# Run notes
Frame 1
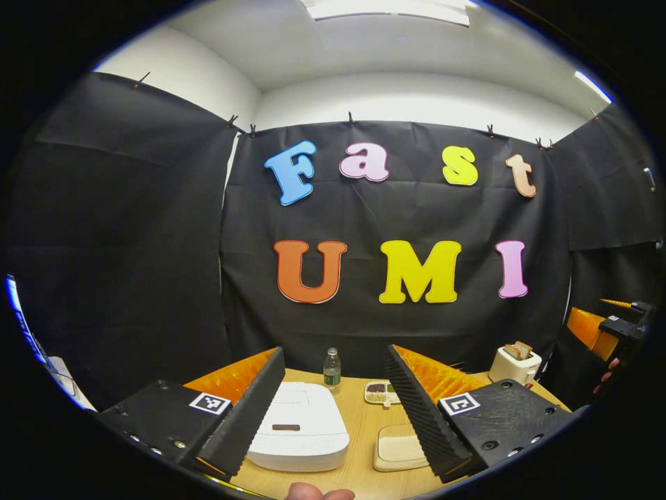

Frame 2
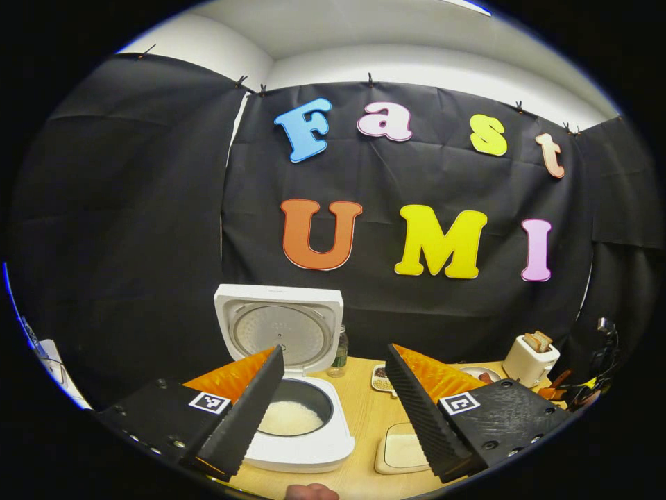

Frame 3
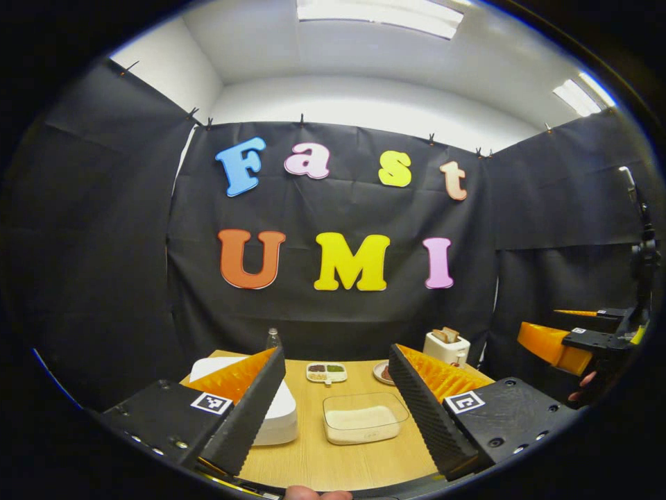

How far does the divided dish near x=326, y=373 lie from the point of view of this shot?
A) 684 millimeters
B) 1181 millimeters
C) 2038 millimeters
A
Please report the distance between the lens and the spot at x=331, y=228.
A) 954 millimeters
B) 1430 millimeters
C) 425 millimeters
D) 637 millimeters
A
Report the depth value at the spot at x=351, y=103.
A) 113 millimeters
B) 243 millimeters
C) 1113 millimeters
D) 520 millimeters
C
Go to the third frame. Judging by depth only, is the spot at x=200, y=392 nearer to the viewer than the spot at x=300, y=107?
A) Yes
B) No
A
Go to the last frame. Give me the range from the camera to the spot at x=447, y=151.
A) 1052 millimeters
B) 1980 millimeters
A
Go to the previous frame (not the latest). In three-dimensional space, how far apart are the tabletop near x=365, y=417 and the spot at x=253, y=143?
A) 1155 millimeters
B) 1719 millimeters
A
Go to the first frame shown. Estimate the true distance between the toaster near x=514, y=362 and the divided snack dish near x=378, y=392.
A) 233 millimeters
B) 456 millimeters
B
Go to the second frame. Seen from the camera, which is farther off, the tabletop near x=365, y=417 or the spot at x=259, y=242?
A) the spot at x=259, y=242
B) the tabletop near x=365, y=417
A
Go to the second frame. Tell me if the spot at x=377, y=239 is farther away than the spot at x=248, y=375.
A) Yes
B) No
A
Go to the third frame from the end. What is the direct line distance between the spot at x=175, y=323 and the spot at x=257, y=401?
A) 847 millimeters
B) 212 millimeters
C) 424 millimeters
A
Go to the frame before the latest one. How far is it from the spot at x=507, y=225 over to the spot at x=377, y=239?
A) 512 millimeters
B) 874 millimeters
A
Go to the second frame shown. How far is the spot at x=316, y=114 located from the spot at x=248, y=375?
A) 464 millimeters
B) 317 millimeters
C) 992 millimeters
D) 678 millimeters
C
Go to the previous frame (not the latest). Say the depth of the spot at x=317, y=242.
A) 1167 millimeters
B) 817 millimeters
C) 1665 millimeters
B
